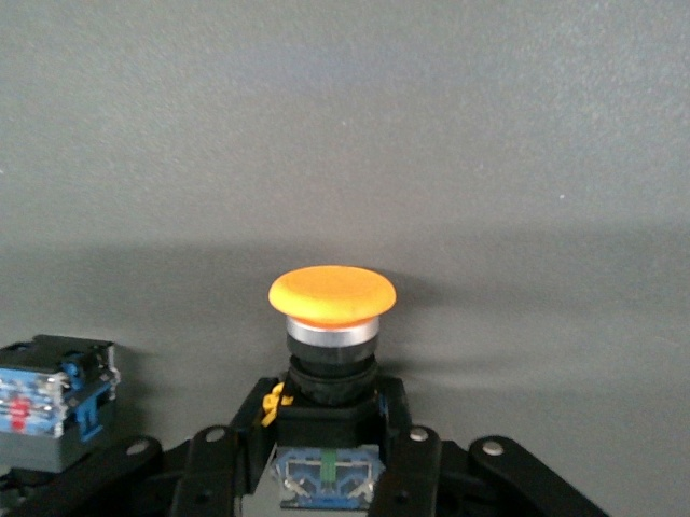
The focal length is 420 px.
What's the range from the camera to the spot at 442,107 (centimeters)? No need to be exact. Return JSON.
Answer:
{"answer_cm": 14}
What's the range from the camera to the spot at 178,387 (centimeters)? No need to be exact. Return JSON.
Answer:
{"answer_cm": 17}
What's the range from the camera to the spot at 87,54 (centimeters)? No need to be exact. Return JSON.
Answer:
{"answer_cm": 14}
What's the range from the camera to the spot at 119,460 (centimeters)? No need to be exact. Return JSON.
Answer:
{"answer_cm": 10}
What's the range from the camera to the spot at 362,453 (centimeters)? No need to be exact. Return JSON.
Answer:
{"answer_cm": 13}
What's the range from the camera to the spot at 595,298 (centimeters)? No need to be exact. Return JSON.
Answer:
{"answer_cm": 15}
